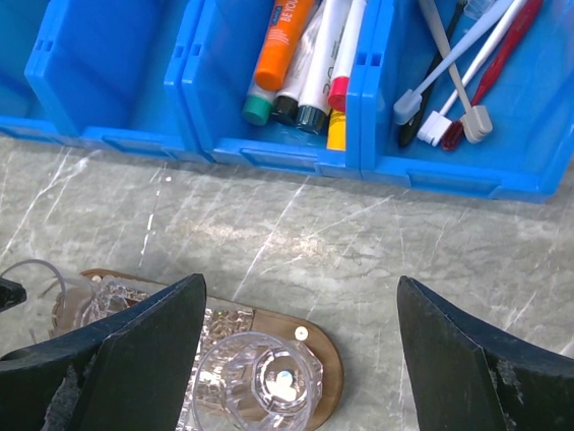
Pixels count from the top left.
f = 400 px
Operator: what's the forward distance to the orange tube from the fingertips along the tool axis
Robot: 0.322 m
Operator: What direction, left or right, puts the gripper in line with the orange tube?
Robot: left
